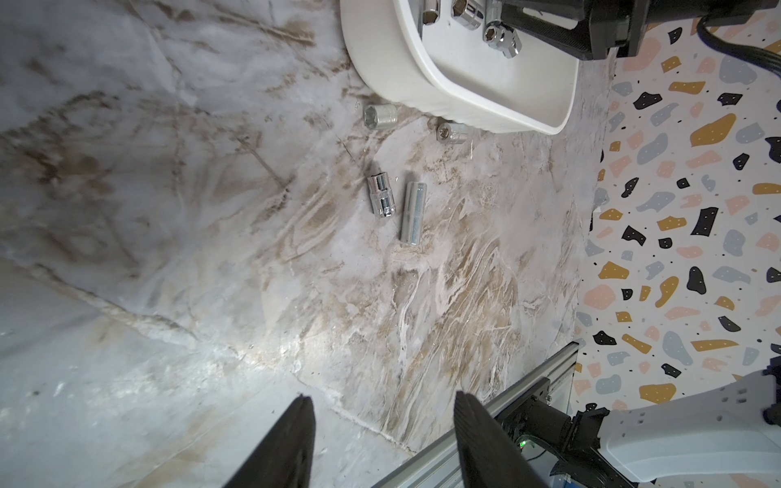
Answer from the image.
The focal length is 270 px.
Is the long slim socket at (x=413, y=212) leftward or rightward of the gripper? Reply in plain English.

To center on the long slim socket at (x=413, y=212), the arm must translate right.

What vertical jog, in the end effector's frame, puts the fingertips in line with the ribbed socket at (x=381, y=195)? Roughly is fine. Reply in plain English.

The up/down move of the end effector in its own frame that lines it up with the ribbed socket at (x=381, y=195) is 3 centimetres up.

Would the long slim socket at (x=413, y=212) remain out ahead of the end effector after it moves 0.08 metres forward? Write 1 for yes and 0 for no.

1

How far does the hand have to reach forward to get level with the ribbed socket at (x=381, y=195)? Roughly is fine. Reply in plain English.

The forward offset of the ribbed socket at (x=381, y=195) from the gripper's fingertips along the gripper's pointing direction is 13 centimetres.

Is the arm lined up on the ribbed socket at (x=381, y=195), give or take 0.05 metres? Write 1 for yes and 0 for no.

1

